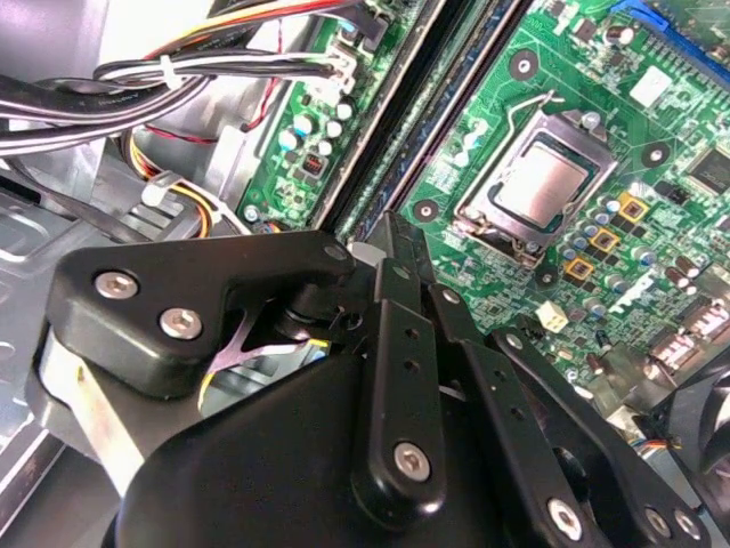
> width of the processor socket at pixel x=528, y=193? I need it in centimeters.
Roughly 6.6 cm
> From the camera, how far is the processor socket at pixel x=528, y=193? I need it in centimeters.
Roughly 20.8 cm
